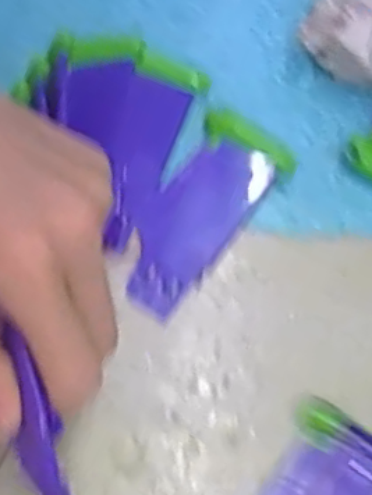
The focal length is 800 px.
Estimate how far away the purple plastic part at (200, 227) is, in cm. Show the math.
Edge pixels: (260, 127), (132, 300)
Real span ~ 8.9 cm
Apparent span = sqrt((260 - 132)**2 + (300 - 127)**2) = 215 px
Distance from the camera = focal length * real span / apparent span = 800 * 8.9 / 215 = 33.1 cm
